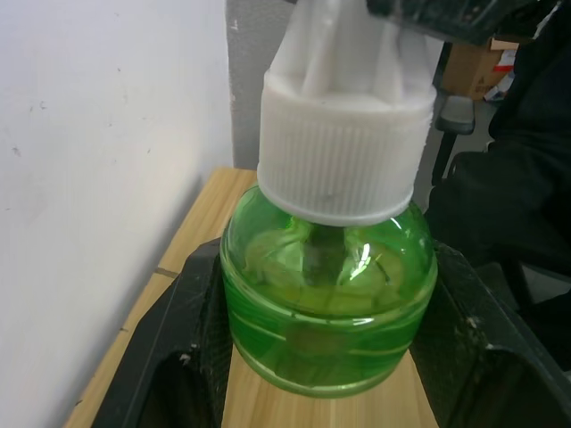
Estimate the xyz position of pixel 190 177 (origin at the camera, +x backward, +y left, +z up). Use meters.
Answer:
(-0.510, 0.136, 0.049)

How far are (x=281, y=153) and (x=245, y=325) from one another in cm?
3.4

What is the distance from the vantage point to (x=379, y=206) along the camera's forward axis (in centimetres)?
5.8

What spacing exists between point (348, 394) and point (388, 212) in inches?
1.57

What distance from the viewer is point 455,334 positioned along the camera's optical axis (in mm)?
62

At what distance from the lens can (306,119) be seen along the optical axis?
2.08 inches

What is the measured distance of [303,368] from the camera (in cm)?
6.6

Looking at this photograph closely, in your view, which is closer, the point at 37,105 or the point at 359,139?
the point at 359,139

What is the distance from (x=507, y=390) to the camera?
5.7 cm

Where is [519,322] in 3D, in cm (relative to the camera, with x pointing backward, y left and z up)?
(-6.0, -4.1, -1.9)

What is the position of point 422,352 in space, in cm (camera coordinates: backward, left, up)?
(-7.3, -2.9, -3.0)

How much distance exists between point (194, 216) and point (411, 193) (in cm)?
42.4

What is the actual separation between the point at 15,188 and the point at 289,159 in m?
0.227

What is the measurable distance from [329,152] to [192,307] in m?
0.036

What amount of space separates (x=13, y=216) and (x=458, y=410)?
0.824 ft

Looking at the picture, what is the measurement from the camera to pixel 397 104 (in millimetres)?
52

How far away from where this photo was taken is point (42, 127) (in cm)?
22.5

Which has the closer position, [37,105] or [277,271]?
[277,271]

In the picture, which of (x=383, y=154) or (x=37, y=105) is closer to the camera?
(x=383, y=154)

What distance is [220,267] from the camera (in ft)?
0.240

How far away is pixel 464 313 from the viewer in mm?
61
